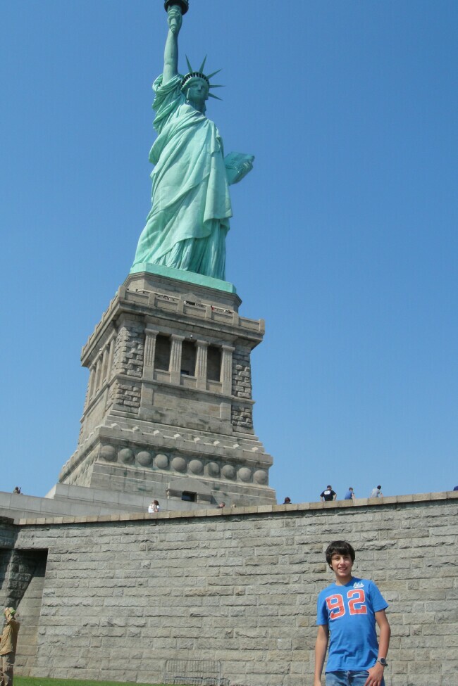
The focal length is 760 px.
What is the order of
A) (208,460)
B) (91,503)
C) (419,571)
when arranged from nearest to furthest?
(419,571) < (91,503) < (208,460)

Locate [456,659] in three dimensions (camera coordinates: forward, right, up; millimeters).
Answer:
(13195, 3947, -5508)

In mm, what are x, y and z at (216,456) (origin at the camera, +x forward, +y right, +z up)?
(29906, -485, -4494)

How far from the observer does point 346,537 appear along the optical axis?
1496cm

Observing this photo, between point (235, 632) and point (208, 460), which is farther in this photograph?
point (208, 460)

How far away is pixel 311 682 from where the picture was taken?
14.1 meters

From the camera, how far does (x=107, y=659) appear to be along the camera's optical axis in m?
15.6

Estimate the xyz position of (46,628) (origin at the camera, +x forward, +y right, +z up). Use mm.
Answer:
(16531, -3979, -6225)

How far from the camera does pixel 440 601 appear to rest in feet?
45.2

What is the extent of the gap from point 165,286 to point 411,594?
21956 mm

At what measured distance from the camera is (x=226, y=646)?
14844 mm

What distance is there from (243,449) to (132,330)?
22.1ft

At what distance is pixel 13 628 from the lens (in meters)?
12.3

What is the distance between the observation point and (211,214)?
36.4 metres

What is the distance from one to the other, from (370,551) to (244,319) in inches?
785

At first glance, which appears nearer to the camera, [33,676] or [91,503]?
[33,676]

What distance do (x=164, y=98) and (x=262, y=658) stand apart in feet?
107

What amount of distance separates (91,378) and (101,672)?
22010mm

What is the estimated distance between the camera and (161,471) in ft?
93.8

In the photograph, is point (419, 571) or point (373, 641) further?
point (419, 571)

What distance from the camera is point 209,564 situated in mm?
15898

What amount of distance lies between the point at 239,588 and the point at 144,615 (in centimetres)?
215

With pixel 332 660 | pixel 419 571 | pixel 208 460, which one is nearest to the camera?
pixel 332 660
